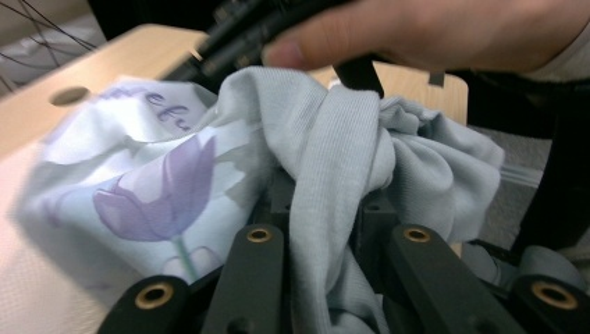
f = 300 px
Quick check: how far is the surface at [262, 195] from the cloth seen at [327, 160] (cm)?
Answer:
3.2 cm
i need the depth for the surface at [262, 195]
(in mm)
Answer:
106 mm
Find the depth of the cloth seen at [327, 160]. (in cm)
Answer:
8.4 cm
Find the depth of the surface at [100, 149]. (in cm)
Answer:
12.3 cm
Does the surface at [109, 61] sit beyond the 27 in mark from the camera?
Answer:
no
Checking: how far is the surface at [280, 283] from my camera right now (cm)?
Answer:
6.0 cm
